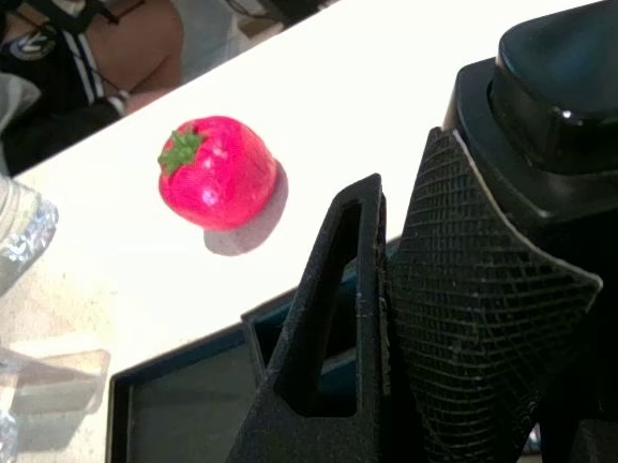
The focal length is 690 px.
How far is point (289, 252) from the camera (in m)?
0.46
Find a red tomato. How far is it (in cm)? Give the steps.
Pixel: (217, 179)
Opposite edges: (167, 141), (265, 204)
Apparent size = sqrt((265 - 167)^2 + (204 - 141)^2) = 117 px
True size: about 7.8 cm
Depth = focal length * true size / apparent size = 690 * 7.8 / 117 = 46.0 cm
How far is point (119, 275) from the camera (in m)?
0.54
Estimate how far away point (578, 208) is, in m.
0.07
